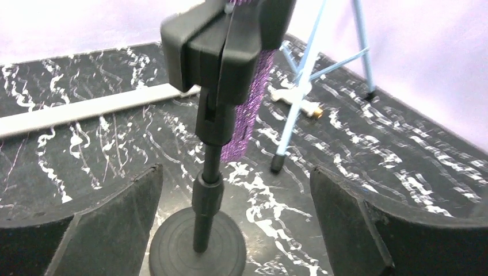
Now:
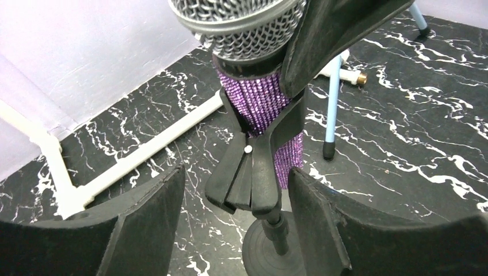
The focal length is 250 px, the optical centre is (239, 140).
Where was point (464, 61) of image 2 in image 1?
[398, 125]
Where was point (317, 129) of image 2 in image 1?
[269, 143]
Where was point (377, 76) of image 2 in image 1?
[329, 117]
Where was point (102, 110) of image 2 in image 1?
[34, 59]
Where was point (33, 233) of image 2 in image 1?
on the gripper
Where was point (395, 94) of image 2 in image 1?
[342, 134]
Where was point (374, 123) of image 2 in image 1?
[321, 153]
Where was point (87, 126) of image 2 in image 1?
[5, 67]
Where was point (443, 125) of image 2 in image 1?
[377, 169]
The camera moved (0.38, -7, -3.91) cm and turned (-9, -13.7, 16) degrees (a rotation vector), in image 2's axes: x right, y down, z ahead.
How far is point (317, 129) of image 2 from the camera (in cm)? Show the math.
Match in image 1: (269, 143)
Lens distortion: small
Without the rotation = (269, 143) rotated by (9, 13.7, -16) degrees = (327, 85)
Parallax in y = 85 - 129 = -44 px
Pixels from centre = 85 - 140 = -55 px
Depth = (focal length * move down - pixels from centre * move ahead) / parallax = (250 * (-7) - (-55) * (-3.91)) / (-44) = (-1750 - 215.05) / (-44) = -1965.05 / (-44) = 44.7 cm
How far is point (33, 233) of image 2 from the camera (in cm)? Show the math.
Match in image 1: it moves with the camera, so can't triangulate
Estimated depth ~ 4.3 cm
